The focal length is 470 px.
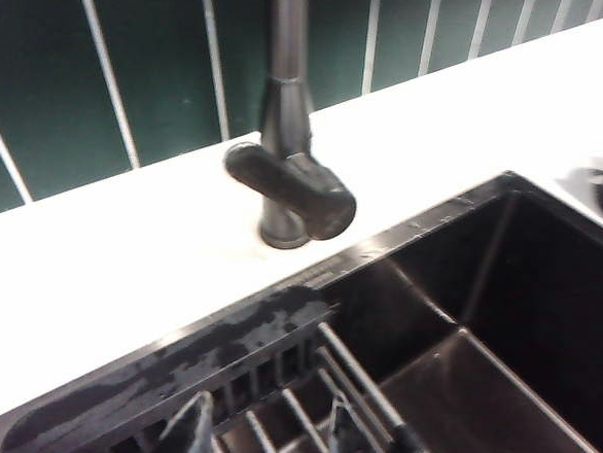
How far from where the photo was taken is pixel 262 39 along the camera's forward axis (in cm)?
37.2

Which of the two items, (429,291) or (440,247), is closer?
(440,247)

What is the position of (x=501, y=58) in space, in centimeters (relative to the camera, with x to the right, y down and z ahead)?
(24.0, -20.2, 55.4)

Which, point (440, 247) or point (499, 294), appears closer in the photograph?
point (440, 247)

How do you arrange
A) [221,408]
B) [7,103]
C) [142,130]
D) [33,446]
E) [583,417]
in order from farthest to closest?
[583,417] → [142,130] → [221,408] → [7,103] → [33,446]

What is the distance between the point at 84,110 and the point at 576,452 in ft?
1.776

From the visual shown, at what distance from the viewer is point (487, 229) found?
1.497 feet

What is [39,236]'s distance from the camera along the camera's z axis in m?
0.351

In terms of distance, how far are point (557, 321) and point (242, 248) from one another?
0.315 m

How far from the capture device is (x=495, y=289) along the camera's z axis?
0.505 metres

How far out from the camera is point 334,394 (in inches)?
14.56

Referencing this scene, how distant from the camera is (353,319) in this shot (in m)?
0.411

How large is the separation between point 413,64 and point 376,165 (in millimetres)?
113

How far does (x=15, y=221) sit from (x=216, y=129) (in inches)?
6.41

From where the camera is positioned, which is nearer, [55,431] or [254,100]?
[55,431]

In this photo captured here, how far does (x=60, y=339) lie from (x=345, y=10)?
1.112 ft

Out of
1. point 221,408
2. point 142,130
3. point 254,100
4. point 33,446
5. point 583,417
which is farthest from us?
point 583,417

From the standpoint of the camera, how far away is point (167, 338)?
0.326 metres

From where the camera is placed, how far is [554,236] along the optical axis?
424 millimetres

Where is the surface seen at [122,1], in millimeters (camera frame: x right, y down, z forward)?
(-113, -143, 301)

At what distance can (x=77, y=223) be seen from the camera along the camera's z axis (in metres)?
0.362

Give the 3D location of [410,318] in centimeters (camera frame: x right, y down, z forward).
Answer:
(11.1, 9.4, 47.5)

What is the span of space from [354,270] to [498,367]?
0.907 feet
